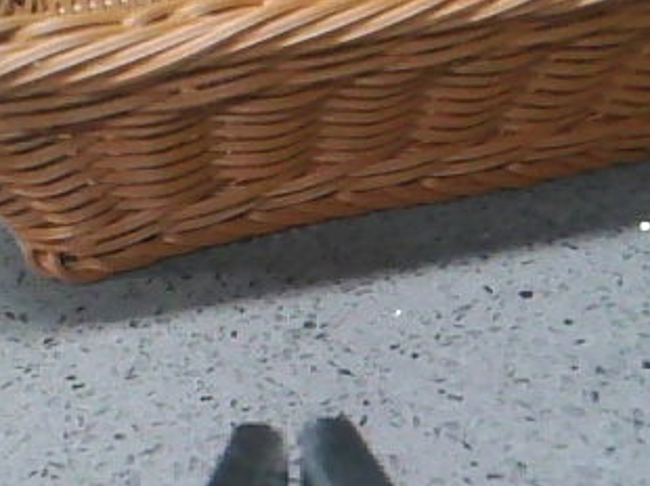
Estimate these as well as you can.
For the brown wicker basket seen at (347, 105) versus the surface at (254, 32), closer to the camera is the surface at (254, 32).
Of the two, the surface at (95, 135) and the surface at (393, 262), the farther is the surface at (393, 262).
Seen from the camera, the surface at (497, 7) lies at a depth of 182 mm.
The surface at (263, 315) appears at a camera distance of 217 mm.
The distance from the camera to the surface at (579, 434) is 183 mm.
